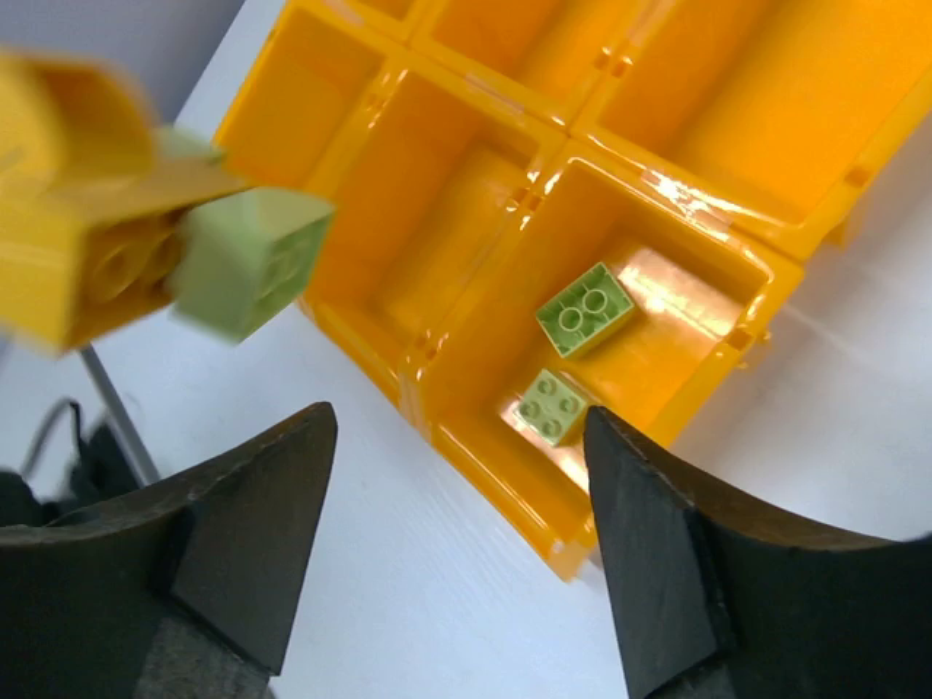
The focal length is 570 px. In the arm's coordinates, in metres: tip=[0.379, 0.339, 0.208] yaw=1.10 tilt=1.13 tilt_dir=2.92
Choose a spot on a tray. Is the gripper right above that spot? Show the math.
Tray: pixel (424, 395)
Spot straight below the gripper: (634, 439)
Gap right in the image ≈ -0.090 m
Gap up in the image ≈ 0.022 m
Image right, in the arm's axes = (cos(yaw), sin(yaw)) = (cos(1.10), sin(1.10)) = (0.454, 0.891)
Image up, in the arm's axes = (-sin(yaw), cos(yaw)) = (-0.891, 0.454)
Move = gap right × image right + gap up × image up = -0.090 × (0.454, 0.891) + 0.022 × (-0.891, 0.454) = (-0.060, -0.070) m
New position = tip + move = (0.379, 0.339) + (-0.060, -0.070) = (0.319, 0.269) m
Length of the move = √((-0.060)² + (-0.070)²) = 0.092 m
Lined up (within 0.02 m)? 0.092 ≥ 0.02, so no
